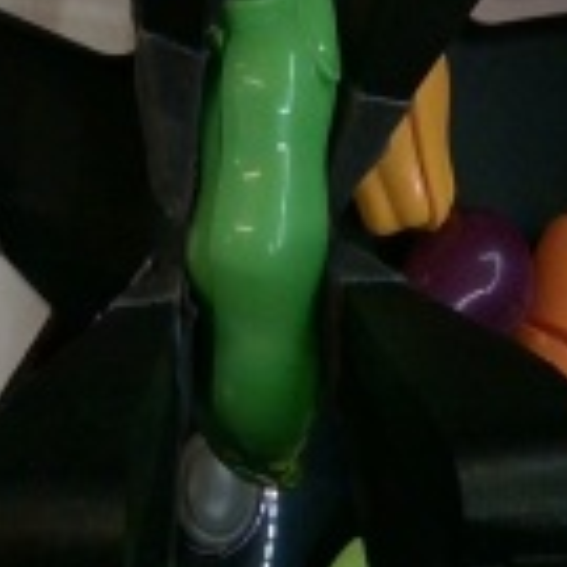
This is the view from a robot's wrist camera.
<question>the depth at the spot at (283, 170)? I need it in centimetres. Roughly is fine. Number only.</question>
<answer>12</answer>
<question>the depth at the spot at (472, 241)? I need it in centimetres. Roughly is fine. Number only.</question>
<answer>24</answer>
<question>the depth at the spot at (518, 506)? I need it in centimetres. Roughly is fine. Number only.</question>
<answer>8</answer>
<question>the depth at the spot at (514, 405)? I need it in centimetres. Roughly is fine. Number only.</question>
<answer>8</answer>
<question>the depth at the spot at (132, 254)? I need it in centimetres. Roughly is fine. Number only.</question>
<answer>23</answer>
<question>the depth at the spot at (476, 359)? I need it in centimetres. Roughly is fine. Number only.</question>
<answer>9</answer>
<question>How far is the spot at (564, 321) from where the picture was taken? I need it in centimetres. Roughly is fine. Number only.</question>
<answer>24</answer>
